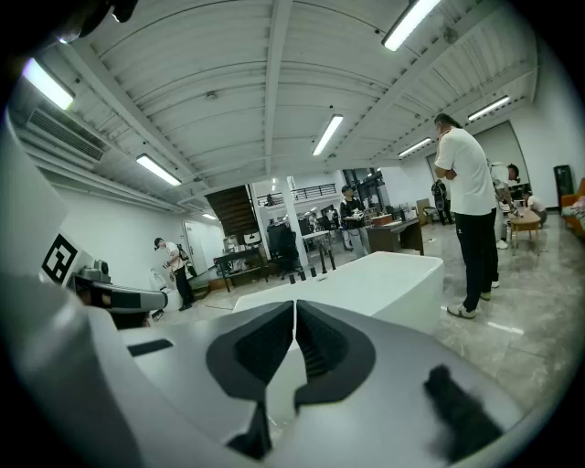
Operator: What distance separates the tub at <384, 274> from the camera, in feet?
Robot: Maybe 2.9 feet.
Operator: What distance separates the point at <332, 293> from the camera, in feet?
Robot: Maybe 2.8 feet.
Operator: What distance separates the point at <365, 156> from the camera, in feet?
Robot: Maybe 13.5 feet.
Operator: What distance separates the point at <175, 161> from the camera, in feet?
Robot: Maybe 6.1 feet.
